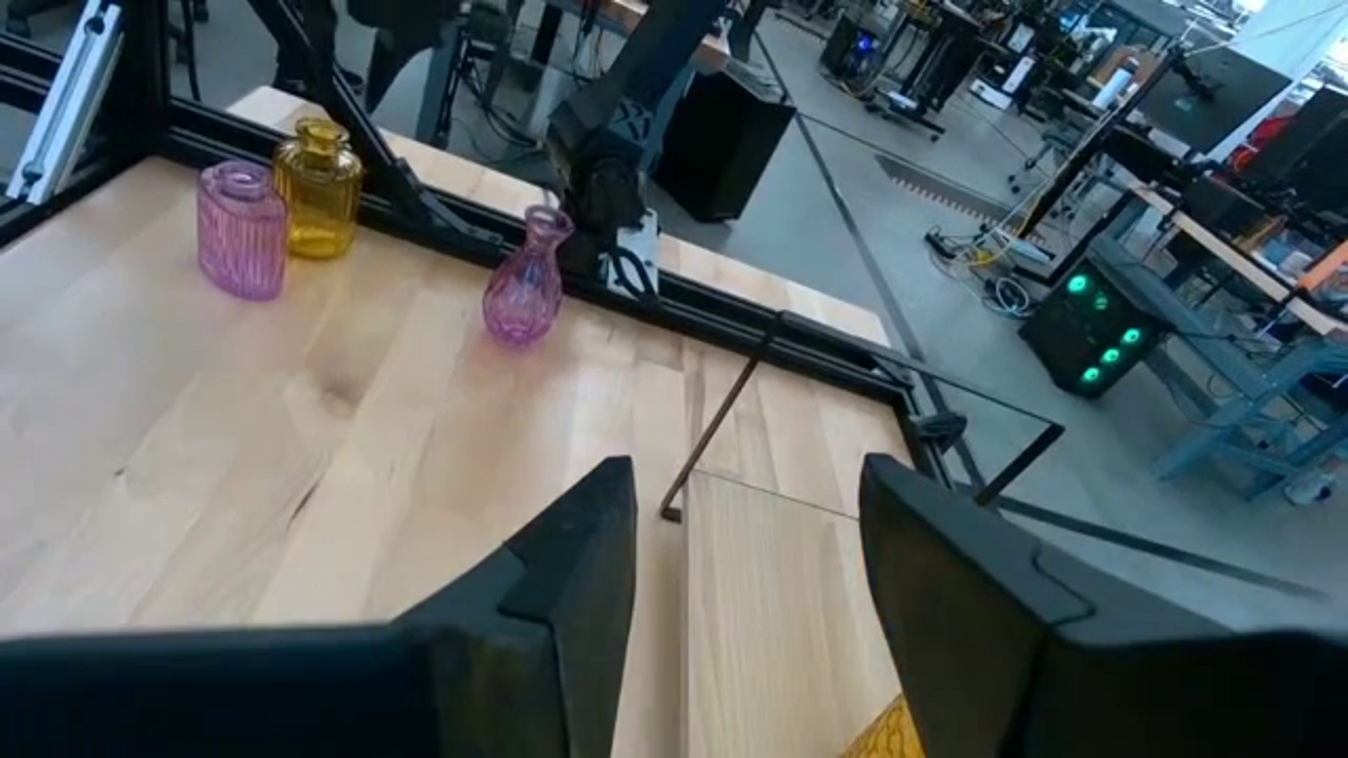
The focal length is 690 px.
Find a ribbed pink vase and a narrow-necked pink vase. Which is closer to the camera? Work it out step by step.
Ribbed pink vase: at (241, 232), depth ~ 45.2 cm
Narrow-necked pink vase: at (527, 285), depth ~ 52.8 cm
Depths: 45.2 < 52.8
Closer: ribbed pink vase
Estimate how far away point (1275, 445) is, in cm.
313.4
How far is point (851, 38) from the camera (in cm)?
557.7
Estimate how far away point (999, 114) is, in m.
5.43
